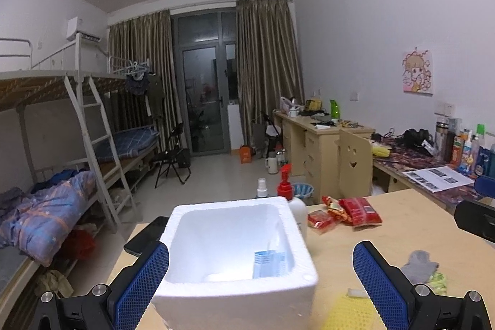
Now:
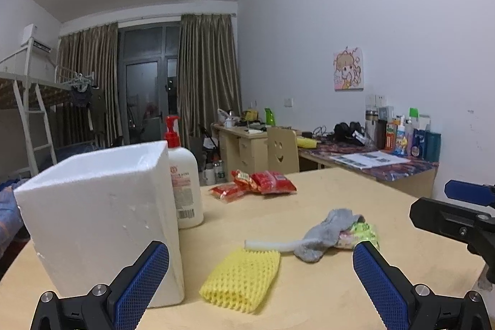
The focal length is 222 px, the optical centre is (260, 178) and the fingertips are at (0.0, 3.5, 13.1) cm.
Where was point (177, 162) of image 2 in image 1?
[292, 212]
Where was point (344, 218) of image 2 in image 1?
[424, 265]
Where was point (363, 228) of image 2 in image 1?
[438, 277]
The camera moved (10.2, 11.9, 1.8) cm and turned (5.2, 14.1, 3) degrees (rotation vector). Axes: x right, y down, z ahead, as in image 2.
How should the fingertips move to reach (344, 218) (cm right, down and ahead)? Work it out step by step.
In image 1: (424, 265)
Lens distortion: too large to triangulate
Depth ~ 35.0 cm
Right of the camera ~ 14.2 cm
Down from the camera ~ 6.8 cm
From the fingertips = (right, down, depth) - fingertips = (14.2, 6.8, 35.0) - (0.0, 3.5, 13.1) = (14.2, 3.3, 21.9) cm
Between the fingers? no
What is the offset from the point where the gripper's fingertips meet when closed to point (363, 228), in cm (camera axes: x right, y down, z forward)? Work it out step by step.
In image 1: (438, 277)
Lens distortion: too large to triangulate
Depth ~ 31.5 cm
Right of the camera ~ 16.2 cm
Down from the camera ~ 7.8 cm
From the fingertips = (right, down, depth) - fingertips = (16.2, 7.8, 31.5) - (0.0, 3.5, 13.1) = (16.2, 4.3, 18.4) cm
Between the fingers? no
